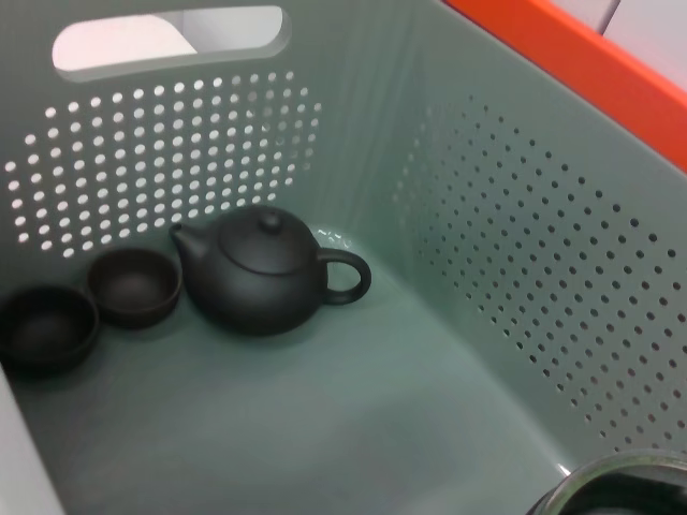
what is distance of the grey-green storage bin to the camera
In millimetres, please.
roughly 374 millimeters
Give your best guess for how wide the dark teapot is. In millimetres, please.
roughly 88 millimeters
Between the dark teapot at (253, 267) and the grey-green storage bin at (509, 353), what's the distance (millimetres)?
roughly 154 millimeters
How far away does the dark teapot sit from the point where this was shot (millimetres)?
roughly 336 millimeters
